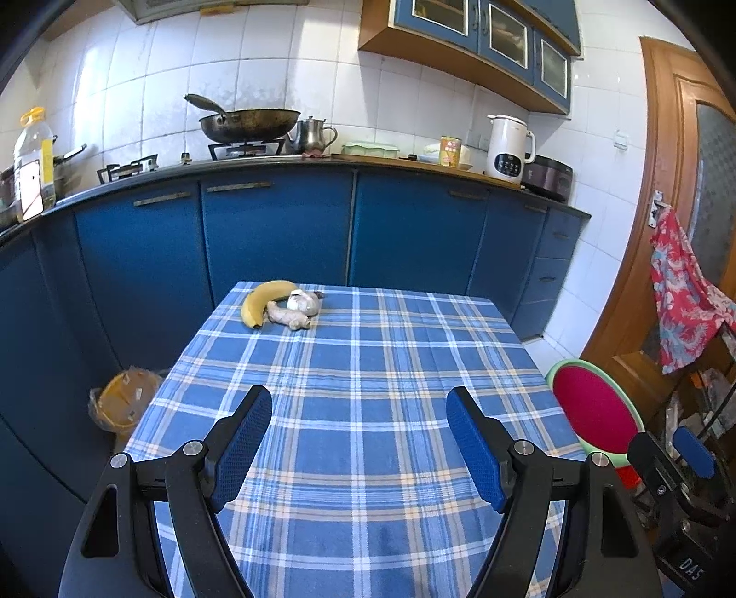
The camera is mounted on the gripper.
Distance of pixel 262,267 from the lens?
Approximately 0.693 m
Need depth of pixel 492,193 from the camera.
Approximately 0.811 m
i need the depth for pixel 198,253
Approximately 0.604 m
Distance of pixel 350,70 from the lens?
Approximately 0.853 m
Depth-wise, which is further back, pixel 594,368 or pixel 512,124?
Pixel 512,124
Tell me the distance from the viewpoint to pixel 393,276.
Approximately 0.853 m
